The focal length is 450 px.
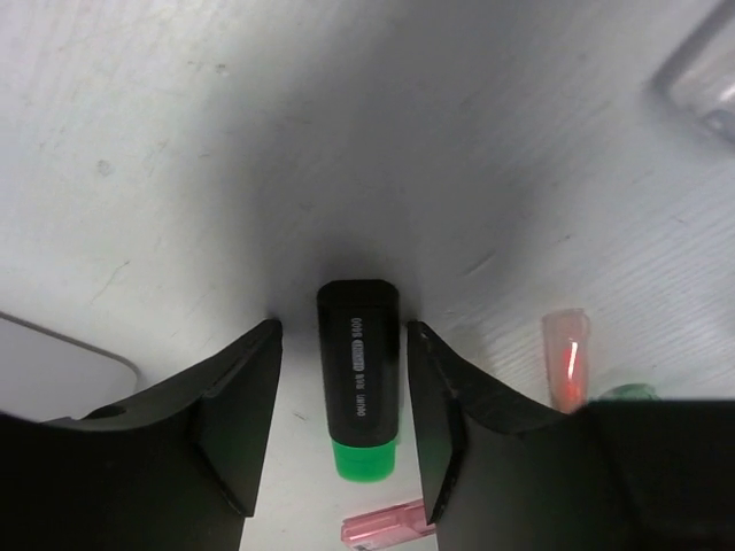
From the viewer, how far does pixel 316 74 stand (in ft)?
0.310

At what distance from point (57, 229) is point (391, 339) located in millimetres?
100

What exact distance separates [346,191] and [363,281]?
1.22 inches

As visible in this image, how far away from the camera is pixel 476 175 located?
111 millimetres

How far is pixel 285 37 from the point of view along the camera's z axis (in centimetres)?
9.0

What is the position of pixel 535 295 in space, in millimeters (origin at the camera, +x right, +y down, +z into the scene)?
(55, 5, 140)

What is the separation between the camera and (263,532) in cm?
28.4

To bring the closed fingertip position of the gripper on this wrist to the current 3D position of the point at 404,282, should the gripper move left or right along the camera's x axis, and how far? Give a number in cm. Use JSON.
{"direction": "right", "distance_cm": 1.9}

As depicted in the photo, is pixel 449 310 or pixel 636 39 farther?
pixel 449 310

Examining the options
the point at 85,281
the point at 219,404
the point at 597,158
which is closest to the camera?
the point at 219,404

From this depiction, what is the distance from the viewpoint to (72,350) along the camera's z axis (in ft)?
0.506

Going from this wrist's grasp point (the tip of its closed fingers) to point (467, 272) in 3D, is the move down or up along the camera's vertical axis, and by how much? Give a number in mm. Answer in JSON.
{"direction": "up", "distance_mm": 19}

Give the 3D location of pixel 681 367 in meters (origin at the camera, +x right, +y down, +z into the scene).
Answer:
(0.120, 0.033, 0.166)

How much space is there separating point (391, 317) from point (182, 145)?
0.240 feet

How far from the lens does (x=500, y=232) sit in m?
0.123

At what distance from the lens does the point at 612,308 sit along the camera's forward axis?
0.471ft

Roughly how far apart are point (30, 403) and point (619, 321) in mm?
223

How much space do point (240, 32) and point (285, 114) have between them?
0.018 metres

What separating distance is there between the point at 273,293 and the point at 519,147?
8.0cm

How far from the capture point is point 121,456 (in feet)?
0.172

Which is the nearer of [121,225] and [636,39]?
[636,39]

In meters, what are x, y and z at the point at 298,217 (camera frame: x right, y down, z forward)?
(-0.016, -0.017, 0.120)

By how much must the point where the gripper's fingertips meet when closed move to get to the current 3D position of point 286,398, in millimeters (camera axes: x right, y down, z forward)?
(-23, 31, 30)

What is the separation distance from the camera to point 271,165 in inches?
4.30

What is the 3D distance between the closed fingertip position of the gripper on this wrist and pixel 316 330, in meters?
0.009

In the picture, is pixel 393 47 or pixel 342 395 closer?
pixel 393 47

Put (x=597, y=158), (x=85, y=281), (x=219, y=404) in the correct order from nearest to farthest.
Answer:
(x=219, y=404)
(x=597, y=158)
(x=85, y=281)
